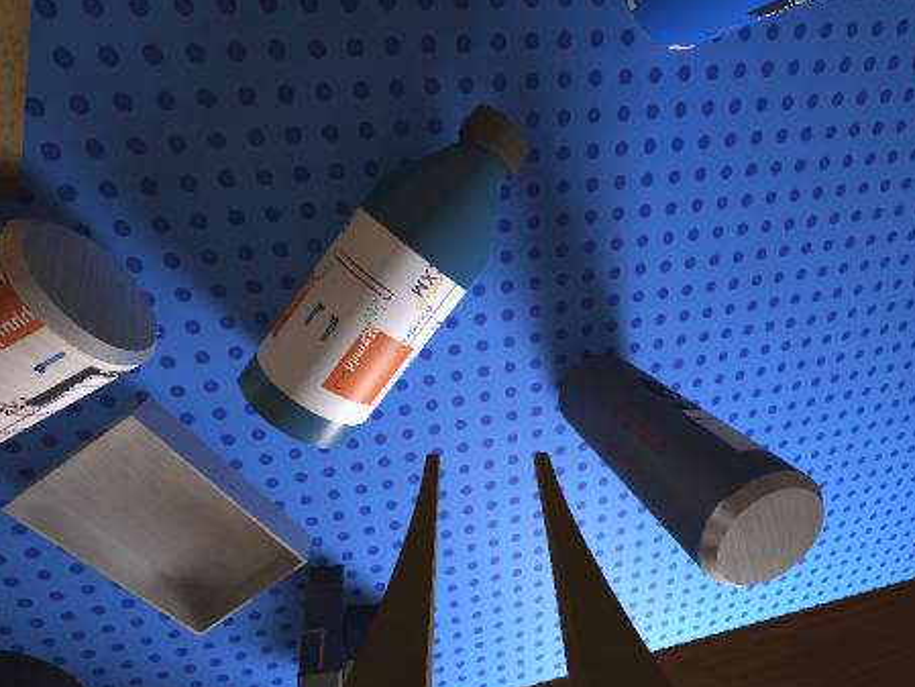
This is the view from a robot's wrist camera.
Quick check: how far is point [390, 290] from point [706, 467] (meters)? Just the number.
0.141
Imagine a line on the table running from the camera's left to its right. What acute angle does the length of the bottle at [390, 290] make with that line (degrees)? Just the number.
51
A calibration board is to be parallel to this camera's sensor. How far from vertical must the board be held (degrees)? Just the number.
68
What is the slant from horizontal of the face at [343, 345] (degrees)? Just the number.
10
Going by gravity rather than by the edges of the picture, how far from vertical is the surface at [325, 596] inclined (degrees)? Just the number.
0
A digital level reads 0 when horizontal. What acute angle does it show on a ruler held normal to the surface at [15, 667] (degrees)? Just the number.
11
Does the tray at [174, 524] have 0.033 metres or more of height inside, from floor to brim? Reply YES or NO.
NO
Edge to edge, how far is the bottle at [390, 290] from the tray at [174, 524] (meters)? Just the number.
0.056
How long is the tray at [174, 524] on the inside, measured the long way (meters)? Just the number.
0.121
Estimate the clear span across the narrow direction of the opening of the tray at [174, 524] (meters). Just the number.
0.076
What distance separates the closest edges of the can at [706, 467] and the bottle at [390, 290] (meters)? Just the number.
0.093
